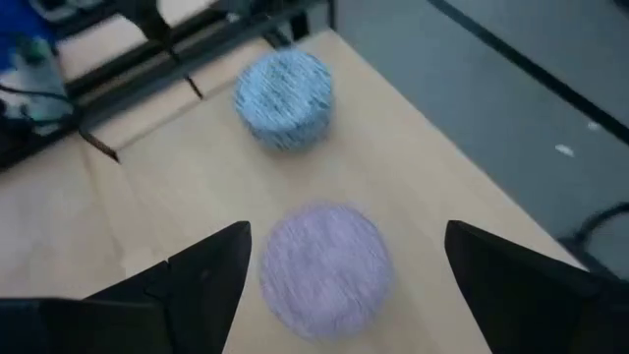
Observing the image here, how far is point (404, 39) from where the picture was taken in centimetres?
151.6

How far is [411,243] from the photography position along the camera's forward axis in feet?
0.592

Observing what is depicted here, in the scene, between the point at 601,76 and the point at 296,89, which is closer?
the point at 296,89

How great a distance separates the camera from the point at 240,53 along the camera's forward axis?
18.16 inches

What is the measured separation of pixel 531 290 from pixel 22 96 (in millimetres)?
576

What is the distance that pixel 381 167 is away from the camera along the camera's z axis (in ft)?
0.657

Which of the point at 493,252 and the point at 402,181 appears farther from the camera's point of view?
the point at 402,181

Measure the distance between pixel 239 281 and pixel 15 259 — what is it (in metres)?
0.423

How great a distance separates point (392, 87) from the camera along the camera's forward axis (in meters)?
0.223

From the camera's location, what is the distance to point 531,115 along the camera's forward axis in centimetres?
128.3

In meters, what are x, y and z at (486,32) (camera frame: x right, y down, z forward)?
(0.797, -0.678, 1.475)

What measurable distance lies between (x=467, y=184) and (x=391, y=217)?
5.0 cm

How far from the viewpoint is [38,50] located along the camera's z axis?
459mm

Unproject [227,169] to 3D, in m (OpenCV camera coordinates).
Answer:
(-0.059, -0.006, 0.213)

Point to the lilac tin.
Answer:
(324, 258)

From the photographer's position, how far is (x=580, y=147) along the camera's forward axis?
1.205 metres

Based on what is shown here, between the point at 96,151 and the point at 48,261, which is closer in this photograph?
the point at 48,261

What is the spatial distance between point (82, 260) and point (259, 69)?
1.052 ft
